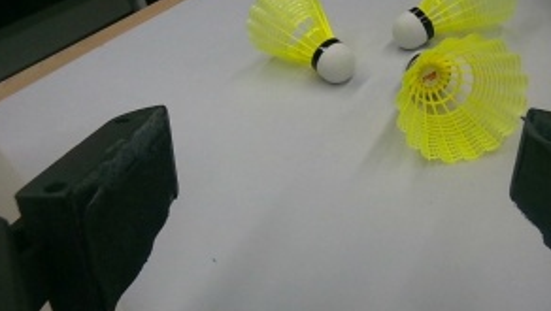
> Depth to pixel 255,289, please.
180 millimeters
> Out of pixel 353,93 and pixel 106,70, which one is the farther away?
pixel 106,70
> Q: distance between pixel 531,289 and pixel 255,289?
111 millimeters
